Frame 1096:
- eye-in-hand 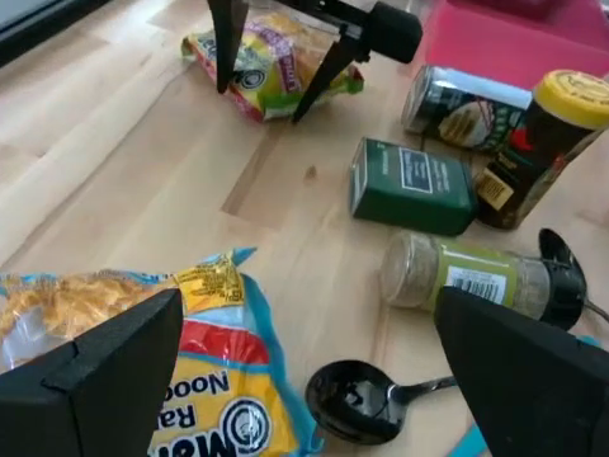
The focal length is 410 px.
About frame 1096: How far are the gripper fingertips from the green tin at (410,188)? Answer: Something like 19.4 cm.
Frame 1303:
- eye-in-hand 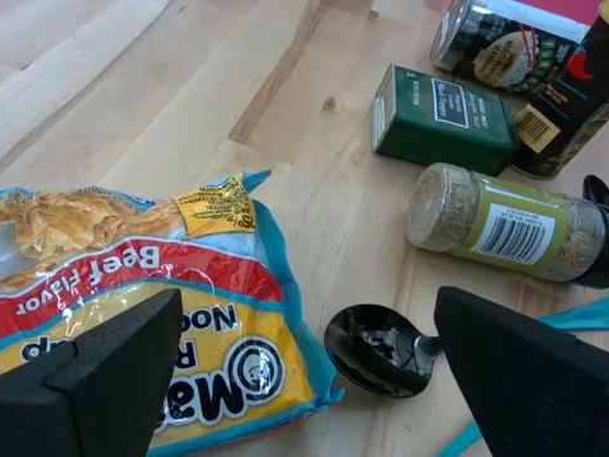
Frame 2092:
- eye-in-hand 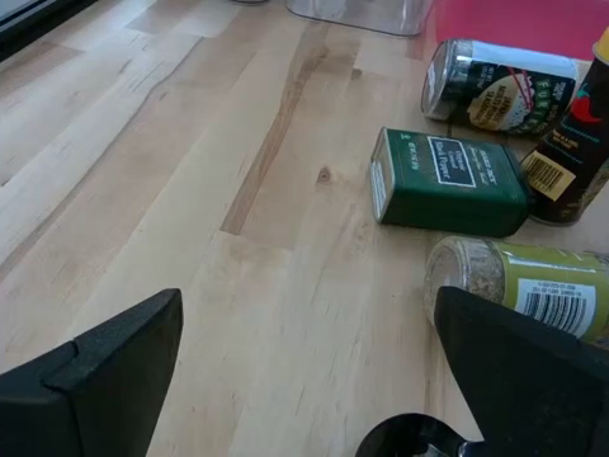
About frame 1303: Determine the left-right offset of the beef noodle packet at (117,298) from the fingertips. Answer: It's 6.2 cm to the left.
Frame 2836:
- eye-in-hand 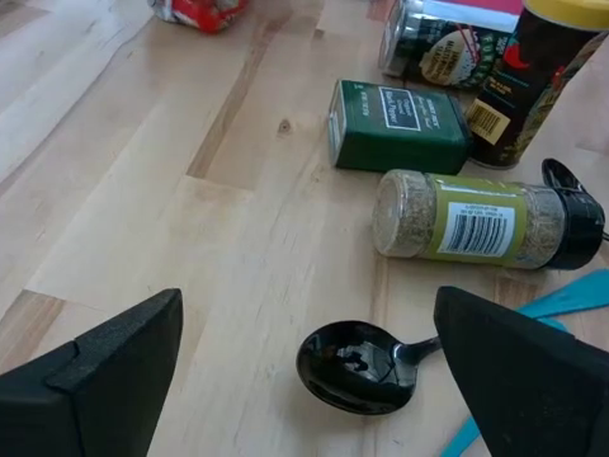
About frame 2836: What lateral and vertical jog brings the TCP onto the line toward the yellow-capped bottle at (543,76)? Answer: About 14.3 cm to the right and 6.0 cm up.
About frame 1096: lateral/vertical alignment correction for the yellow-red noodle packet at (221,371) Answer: Slide 3.2 cm to the left and 5.9 cm down.
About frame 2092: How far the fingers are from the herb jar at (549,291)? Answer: 12.3 cm away.
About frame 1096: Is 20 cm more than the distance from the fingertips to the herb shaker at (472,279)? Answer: yes
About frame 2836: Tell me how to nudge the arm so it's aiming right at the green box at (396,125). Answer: Roughly 6.4 cm to the right and 3.2 cm up.
